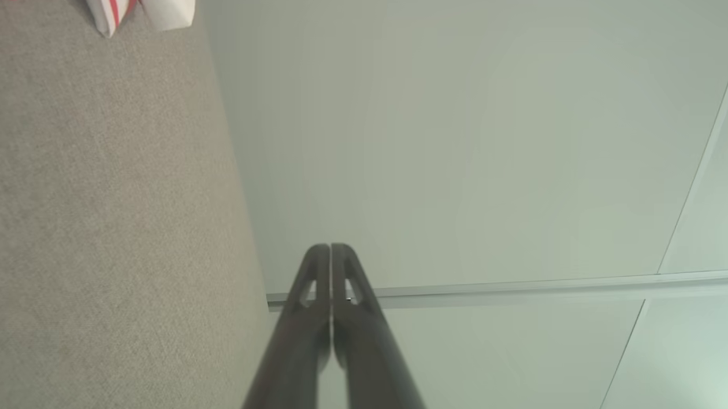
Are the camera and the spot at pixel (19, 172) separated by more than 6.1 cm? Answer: yes
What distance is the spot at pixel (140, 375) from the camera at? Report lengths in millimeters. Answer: 219 mm
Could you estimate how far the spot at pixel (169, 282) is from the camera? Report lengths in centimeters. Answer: 25.9 cm
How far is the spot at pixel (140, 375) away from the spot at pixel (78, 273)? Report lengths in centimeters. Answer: 8.2 cm
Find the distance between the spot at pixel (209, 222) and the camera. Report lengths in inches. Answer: 13.5 in
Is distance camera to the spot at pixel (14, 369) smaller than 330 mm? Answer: yes
